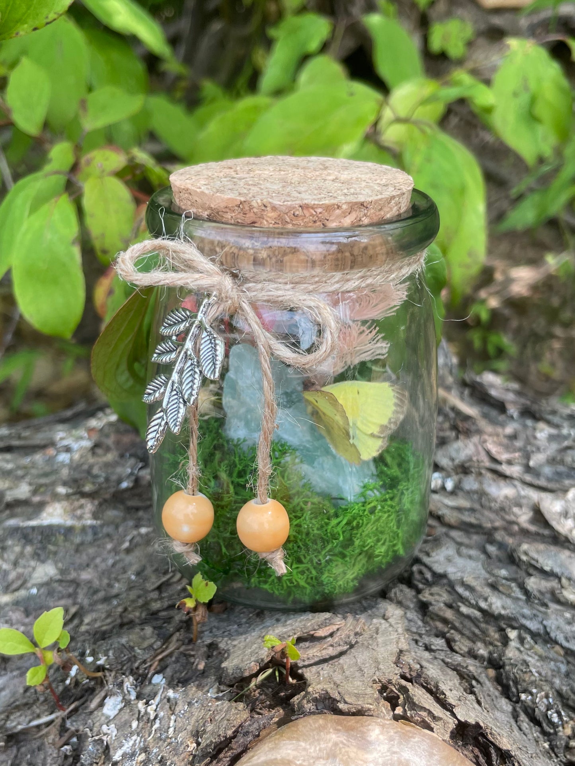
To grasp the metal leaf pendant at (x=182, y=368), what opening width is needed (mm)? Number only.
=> 15
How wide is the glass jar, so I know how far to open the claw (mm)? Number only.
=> 69
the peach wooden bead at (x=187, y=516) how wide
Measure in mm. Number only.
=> 12
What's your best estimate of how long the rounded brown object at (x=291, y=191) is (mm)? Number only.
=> 54
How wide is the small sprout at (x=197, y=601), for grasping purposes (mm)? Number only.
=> 7
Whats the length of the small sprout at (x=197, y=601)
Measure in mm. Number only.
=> 16
